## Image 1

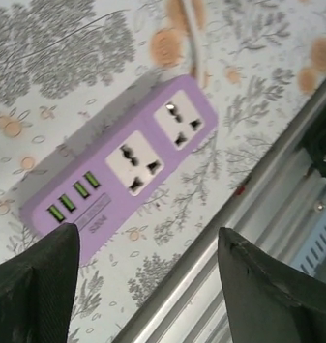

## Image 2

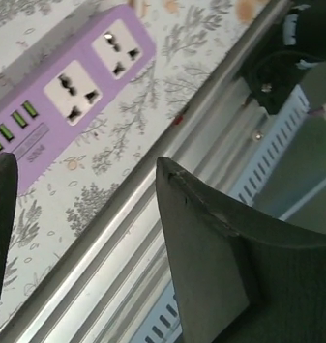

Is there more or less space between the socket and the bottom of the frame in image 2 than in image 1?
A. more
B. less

A.

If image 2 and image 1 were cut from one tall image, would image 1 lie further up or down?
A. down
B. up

B.

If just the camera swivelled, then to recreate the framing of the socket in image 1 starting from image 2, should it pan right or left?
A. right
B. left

B.

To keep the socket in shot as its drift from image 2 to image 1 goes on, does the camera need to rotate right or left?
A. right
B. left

A.

